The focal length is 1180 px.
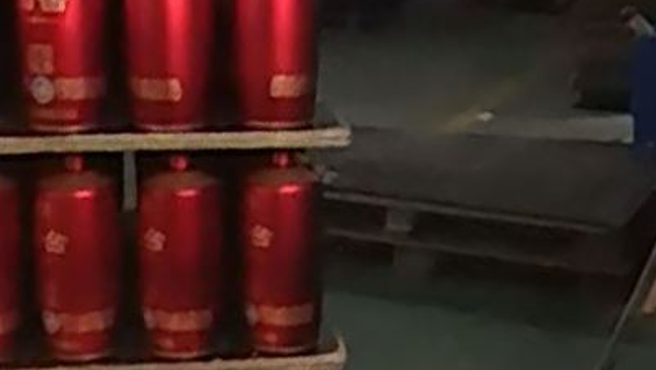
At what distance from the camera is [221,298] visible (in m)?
1.203

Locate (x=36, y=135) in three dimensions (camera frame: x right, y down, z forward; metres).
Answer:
(-0.272, -0.047, 1.090)

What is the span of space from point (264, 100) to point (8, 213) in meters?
0.269

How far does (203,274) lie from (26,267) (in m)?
0.178

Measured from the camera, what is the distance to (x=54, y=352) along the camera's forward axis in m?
1.142

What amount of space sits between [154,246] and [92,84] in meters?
0.168

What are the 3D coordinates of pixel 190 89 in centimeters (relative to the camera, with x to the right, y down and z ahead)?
(-12.9, -9.0, 110.3)

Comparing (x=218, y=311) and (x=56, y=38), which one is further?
(x=218, y=311)

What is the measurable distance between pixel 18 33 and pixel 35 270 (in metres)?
0.227

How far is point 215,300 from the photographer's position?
120.5 cm

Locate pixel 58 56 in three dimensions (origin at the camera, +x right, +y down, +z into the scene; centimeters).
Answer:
(-25.1, -11.9, 108.6)

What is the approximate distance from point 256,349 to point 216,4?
13.73 inches

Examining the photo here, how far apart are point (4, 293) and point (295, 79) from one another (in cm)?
34.5

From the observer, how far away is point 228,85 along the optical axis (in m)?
1.106

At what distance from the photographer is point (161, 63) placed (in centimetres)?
110.2

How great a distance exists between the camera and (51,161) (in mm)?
1124

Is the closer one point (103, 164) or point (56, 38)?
point (56, 38)

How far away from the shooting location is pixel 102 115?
1.128m

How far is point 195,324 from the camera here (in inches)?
47.17

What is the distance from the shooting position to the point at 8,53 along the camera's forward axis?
3.664ft
